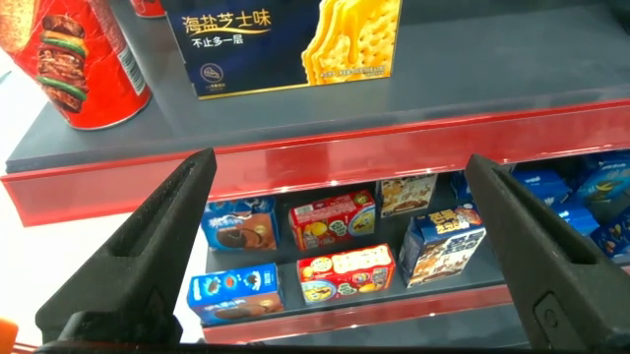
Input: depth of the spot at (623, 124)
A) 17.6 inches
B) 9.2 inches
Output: B
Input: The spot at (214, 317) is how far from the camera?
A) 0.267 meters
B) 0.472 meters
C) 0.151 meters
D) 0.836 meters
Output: B
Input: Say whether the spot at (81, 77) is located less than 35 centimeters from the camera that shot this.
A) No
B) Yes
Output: B
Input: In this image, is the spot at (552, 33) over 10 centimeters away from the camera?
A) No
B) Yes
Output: B
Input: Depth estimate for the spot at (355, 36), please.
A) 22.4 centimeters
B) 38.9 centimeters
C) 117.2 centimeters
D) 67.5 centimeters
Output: A
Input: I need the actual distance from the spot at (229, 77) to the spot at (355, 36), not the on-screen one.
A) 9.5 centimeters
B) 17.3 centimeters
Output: A
